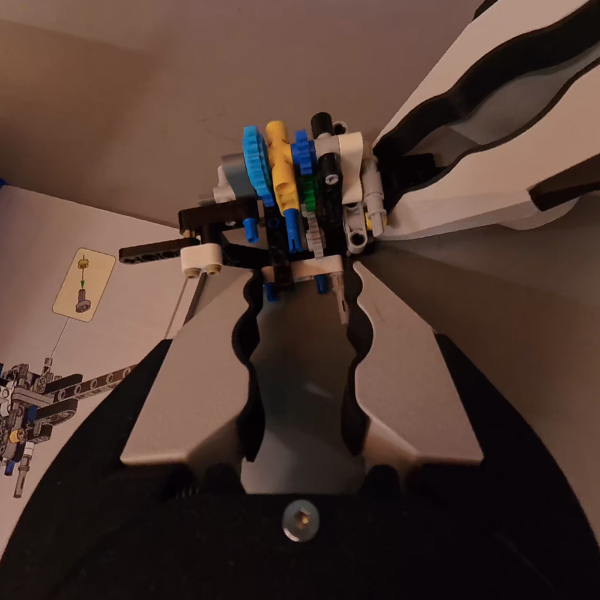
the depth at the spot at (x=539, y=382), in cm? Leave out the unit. 13.2
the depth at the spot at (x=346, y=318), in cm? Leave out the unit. 14.4
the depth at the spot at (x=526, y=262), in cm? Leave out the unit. 14.4
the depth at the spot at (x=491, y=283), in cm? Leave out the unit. 14.3
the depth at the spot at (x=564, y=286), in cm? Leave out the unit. 14.0
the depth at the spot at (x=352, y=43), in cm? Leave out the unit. 18.2
